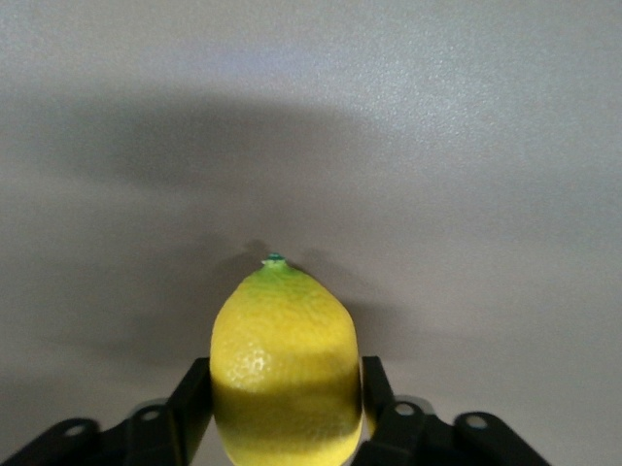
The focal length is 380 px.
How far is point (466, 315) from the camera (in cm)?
17.9
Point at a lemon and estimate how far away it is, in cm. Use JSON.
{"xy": [284, 351], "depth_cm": 12.8}
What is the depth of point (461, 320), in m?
0.180
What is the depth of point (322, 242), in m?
0.168
